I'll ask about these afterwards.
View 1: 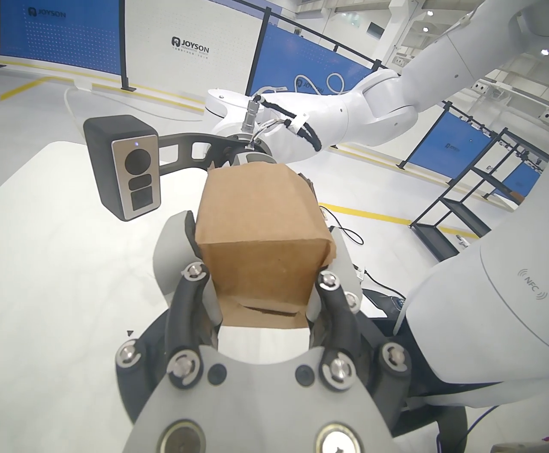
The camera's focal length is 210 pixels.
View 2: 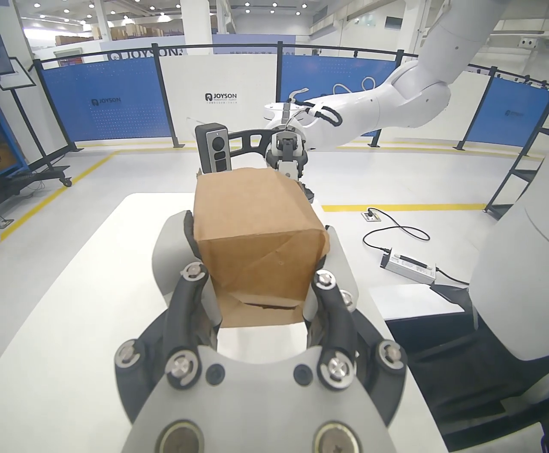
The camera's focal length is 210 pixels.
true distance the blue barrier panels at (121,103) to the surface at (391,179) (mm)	3360
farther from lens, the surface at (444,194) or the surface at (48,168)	surface at (48,168)
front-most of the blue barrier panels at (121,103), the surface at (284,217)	surface at (284,217)
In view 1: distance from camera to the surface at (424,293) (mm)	381
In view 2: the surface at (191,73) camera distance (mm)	2353
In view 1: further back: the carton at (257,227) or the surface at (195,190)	surface at (195,190)
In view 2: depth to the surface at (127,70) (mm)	2280
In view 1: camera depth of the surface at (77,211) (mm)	347
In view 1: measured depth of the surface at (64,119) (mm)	1558
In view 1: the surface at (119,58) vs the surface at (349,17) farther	surface at (349,17)
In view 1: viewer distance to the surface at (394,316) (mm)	717
